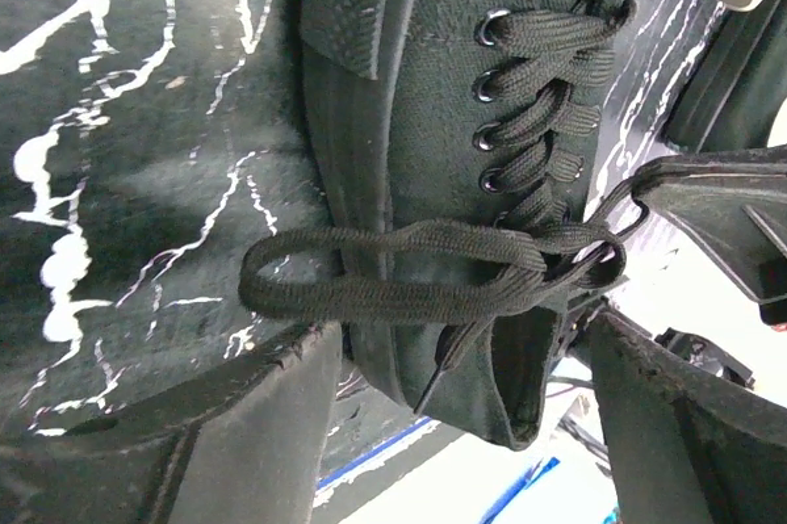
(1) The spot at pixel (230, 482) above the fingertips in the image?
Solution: No.
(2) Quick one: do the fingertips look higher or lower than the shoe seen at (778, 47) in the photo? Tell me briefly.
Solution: The fingertips are lower in the photo.
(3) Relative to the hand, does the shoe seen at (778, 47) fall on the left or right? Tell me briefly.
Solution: Right, no doubt.
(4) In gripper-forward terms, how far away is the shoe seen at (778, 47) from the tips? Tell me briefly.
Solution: Approx. 26.1 cm.
